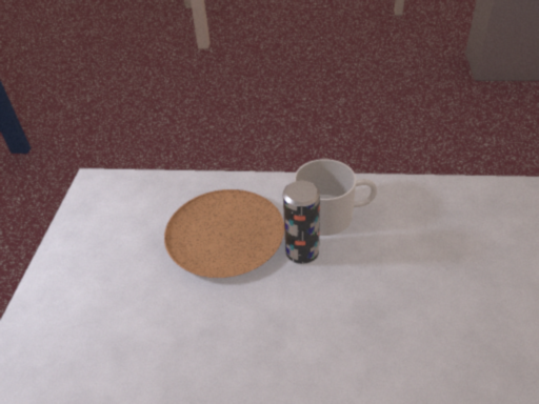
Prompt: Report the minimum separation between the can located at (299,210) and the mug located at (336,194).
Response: 0.017 meters.

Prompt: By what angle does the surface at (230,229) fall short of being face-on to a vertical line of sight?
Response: 0°.

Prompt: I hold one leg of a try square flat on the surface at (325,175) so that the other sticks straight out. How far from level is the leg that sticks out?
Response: 1°.

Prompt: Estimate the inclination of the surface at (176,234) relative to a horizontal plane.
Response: 21°.

